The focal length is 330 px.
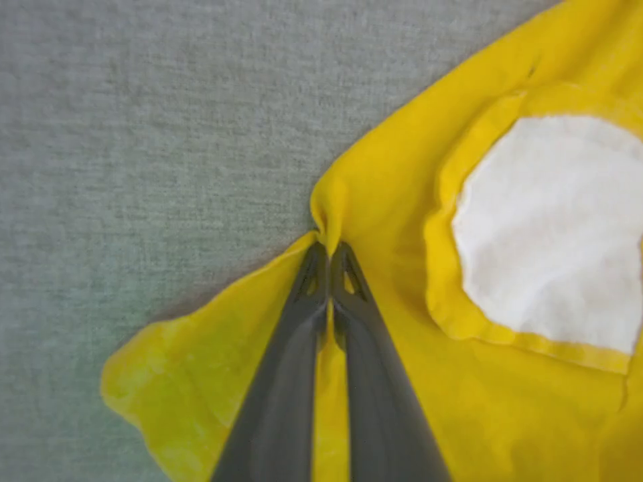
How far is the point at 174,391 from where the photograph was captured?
8.8 cm

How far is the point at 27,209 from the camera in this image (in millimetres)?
75

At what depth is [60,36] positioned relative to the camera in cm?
6.8

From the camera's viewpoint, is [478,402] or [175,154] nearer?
[175,154]

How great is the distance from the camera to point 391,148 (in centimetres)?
8.6

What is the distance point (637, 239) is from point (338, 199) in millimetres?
98

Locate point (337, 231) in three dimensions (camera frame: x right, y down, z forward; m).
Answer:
(0.004, -0.003, 0.089)

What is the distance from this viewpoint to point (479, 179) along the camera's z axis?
0.292ft

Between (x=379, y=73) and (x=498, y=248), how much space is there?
0.059m

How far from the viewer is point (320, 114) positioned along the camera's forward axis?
0.264 feet

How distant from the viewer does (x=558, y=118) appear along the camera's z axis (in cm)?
8.8

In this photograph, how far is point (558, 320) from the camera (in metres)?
0.100

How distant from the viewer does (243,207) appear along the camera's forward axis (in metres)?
0.083

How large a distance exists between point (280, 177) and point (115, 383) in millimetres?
70

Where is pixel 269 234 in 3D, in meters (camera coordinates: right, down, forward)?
(-0.014, -0.002, 0.086)

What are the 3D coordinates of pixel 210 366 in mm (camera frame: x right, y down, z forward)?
(-30, 34, 90)

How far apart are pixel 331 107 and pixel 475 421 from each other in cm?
10.7

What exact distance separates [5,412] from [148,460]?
0.042 meters

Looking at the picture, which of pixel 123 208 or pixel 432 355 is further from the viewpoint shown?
pixel 432 355

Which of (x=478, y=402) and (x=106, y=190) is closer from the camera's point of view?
(x=106, y=190)

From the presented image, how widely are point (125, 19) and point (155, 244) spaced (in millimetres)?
52
